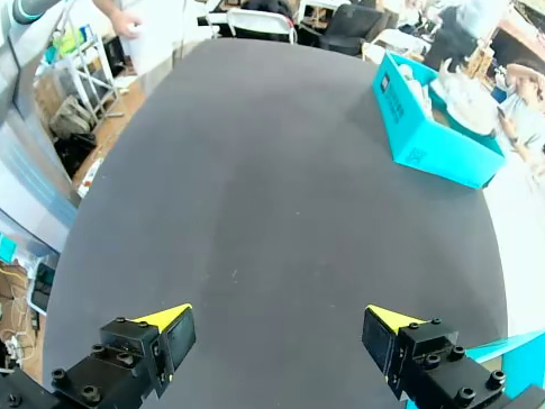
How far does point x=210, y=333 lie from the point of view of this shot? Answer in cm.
28.5
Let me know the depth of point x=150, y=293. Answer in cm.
30.3
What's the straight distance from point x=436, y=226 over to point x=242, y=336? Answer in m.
0.424
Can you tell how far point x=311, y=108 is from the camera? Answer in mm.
549
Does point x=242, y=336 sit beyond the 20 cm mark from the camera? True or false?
true
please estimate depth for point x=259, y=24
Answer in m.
1.150
